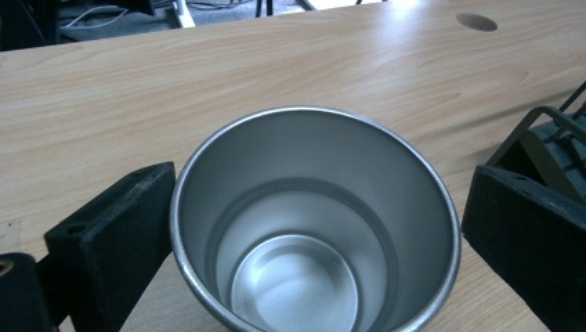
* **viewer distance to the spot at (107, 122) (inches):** 8.3
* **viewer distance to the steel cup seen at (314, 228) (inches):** 5.4
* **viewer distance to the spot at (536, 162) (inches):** 6.8
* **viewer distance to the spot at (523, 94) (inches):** 10.7
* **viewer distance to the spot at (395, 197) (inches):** 4.2
